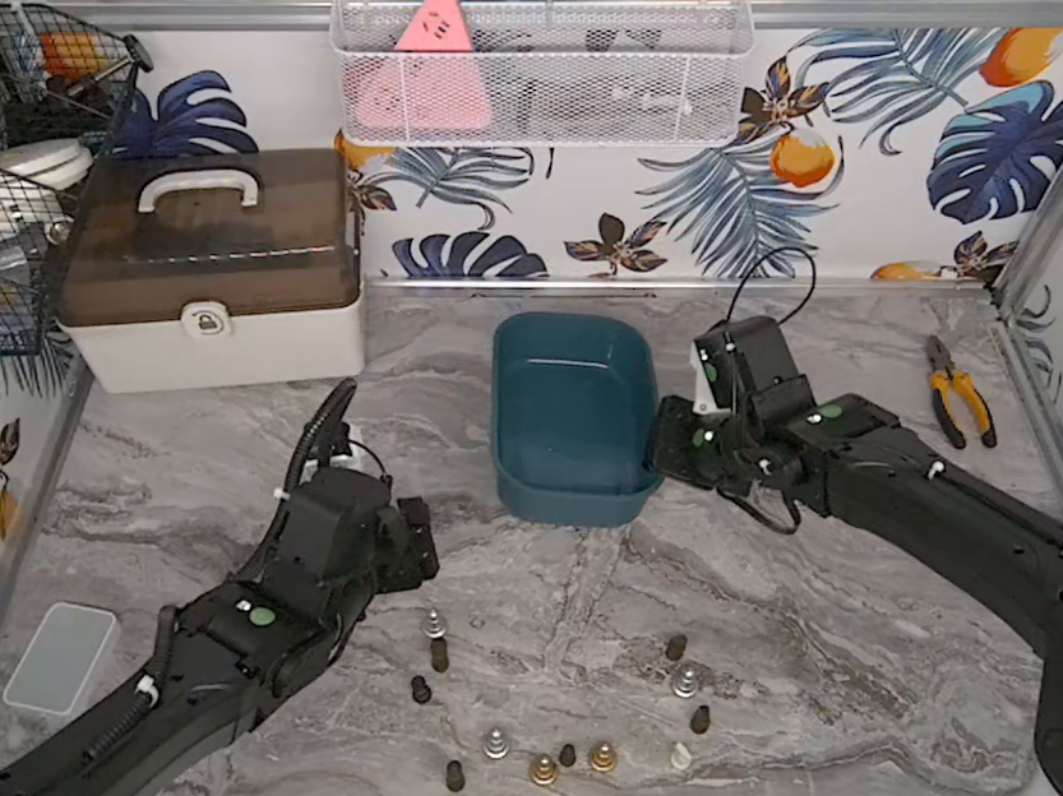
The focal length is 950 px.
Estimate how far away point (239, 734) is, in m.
0.579
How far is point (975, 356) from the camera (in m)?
1.175
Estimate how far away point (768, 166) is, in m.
1.137
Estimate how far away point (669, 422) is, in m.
0.813
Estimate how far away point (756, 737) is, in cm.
88.0
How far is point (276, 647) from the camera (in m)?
0.593
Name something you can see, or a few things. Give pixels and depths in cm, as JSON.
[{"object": "white storage case brown lid", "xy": [216, 269], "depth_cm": 103.2}, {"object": "pink triangle card", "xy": [443, 98], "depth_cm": 90.0}]
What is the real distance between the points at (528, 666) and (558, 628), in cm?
5.0
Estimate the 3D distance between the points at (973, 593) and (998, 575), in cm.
3.5
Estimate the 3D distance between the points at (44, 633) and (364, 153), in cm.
62.2
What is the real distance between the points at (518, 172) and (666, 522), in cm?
45.0
